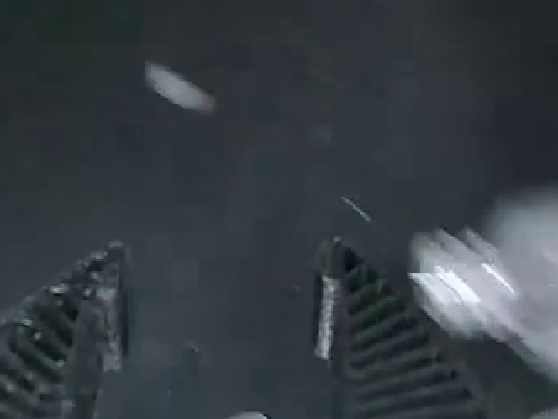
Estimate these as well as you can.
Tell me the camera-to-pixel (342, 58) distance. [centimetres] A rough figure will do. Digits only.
18

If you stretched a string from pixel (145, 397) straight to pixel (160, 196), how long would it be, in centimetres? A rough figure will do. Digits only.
6

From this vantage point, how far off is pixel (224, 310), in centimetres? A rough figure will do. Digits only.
20

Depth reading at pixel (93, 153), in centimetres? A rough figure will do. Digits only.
18

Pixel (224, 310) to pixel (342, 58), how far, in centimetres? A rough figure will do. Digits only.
7

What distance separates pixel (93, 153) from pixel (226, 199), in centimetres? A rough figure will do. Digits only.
3

